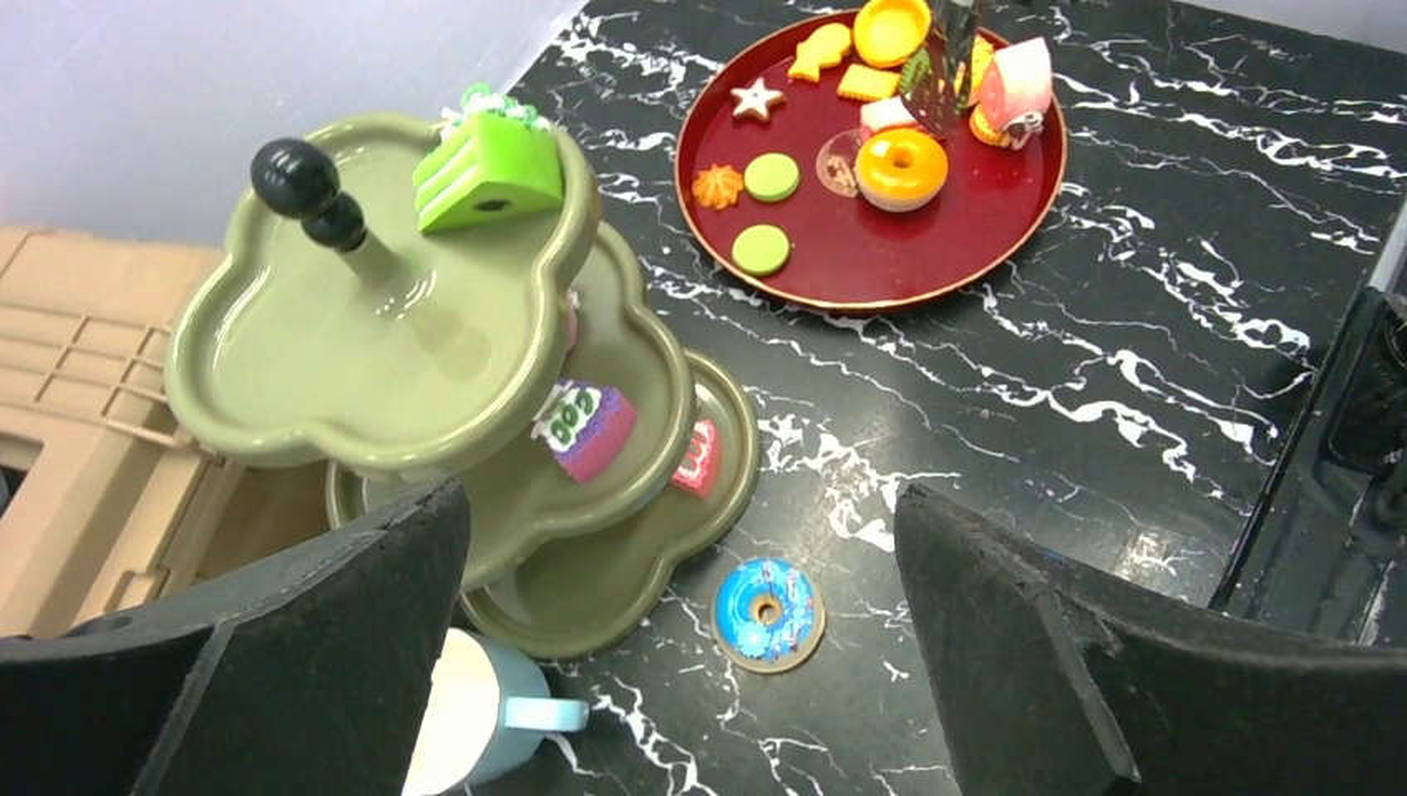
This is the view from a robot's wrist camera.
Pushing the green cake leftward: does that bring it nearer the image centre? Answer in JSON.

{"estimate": "no"}

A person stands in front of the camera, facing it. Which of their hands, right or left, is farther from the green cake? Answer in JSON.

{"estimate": "left"}

